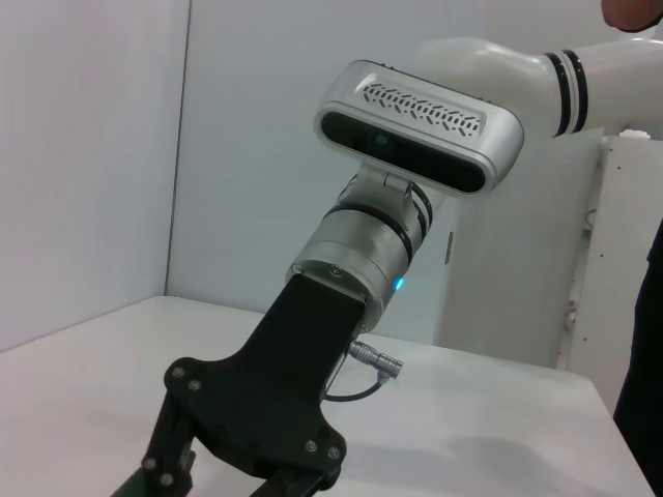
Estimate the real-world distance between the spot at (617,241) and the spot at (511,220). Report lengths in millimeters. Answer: 295
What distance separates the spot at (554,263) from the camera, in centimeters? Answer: 186.2
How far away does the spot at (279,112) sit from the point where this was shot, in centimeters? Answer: 85.6
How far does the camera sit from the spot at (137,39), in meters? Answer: 0.740
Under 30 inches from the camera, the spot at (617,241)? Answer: No.
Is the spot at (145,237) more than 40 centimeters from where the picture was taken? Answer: Yes.
